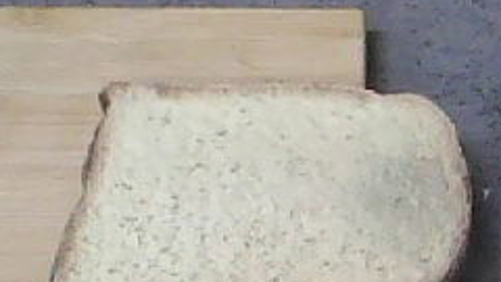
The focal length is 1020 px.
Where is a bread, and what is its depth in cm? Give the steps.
Pixel: (270, 218)
Opposite edges: (69, 219), (468, 219)
Span in the image = 468 - 69 = 399 px
True span: about 13.6 cm
Depth = focal length * true span / span in the image = 1020 * 13.6 / 399 = 34.8 cm
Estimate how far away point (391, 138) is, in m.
0.38
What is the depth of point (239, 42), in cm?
43.8
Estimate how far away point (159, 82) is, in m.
0.42
